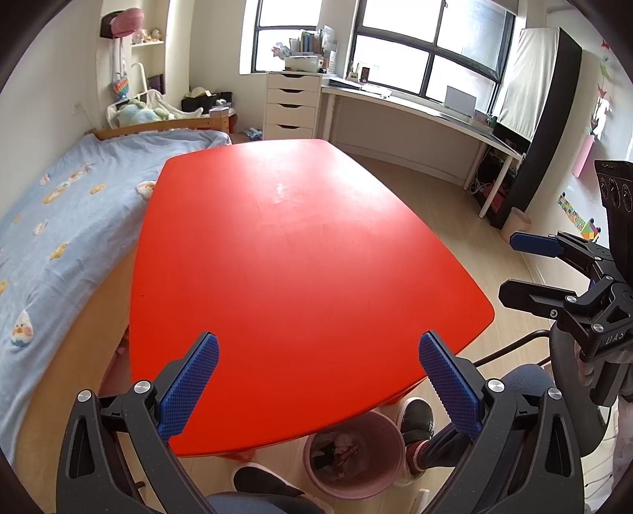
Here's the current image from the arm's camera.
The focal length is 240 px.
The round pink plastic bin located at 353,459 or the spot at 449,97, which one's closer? The round pink plastic bin located at 353,459
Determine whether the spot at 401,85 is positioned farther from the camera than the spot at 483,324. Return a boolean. True
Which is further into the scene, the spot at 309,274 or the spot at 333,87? The spot at 333,87
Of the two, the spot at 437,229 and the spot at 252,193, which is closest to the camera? The spot at 252,193
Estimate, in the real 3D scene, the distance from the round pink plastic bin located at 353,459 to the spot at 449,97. Roughly 229 centimeters
